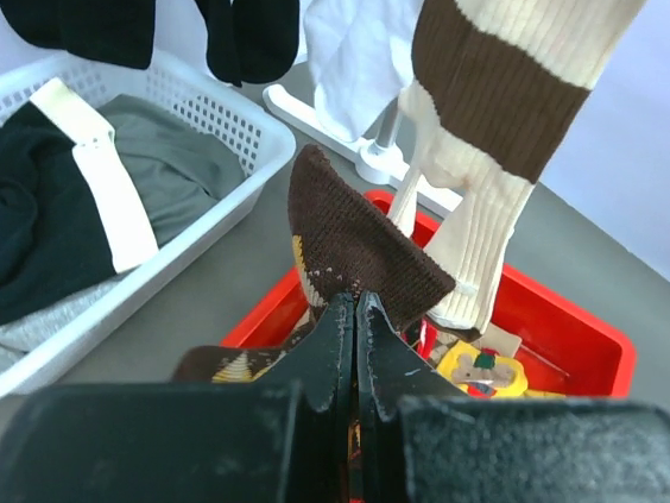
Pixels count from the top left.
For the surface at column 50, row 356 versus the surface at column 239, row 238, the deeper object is the surface at column 239, row 238.
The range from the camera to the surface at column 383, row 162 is 22.5 inches.
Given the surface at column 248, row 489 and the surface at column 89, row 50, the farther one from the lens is the surface at column 89, row 50.
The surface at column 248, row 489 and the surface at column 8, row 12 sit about 21.3 inches from each other.
